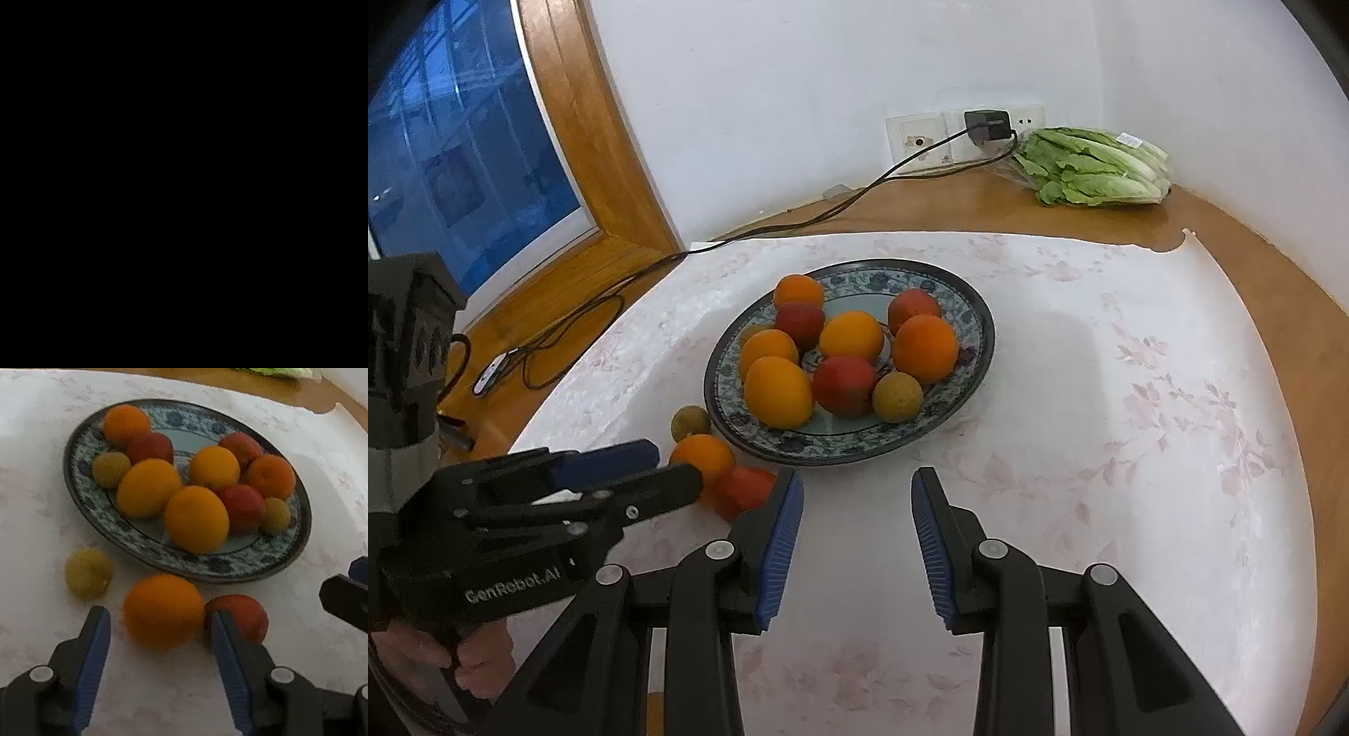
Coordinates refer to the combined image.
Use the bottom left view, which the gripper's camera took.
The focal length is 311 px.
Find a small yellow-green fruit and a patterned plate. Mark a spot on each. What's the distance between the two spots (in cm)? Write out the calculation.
Small yellow-green fruit: pixel (88, 572), depth ≈ 14.1 cm
Patterned plate: pixel (294, 544), depth ≈ 18.6 cm
Offset in the image plane ≈ 11.9 cm
Depth offset = 18.6 - 14.1 = 4.5 cm
Straight-line distance = √(offset in the image plane² + depth offset²) = √(11.9² + 4.5²) = 12.7 cm
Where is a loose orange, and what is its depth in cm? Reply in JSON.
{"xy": [164, 610], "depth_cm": 12.7}
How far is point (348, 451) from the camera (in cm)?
33.3
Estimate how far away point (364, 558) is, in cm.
14.9
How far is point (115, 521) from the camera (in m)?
0.175
